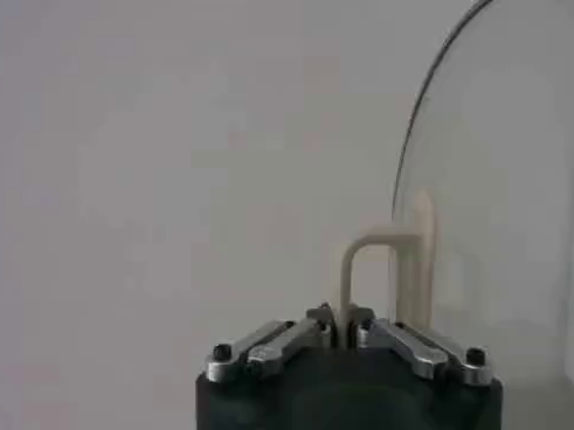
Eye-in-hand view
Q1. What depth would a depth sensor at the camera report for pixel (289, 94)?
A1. It's 52.4 cm away.

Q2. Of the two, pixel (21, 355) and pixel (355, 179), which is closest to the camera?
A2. Pixel (355, 179) is closest.

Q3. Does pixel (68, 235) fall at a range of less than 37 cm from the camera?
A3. no

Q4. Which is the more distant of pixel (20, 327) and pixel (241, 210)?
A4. That's pixel (20, 327).

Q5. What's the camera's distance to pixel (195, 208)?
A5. That's 55.4 cm.

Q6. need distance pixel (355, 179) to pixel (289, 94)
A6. Around 14.6 cm, point to point.

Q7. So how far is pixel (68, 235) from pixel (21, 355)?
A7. 20.9 cm or so.

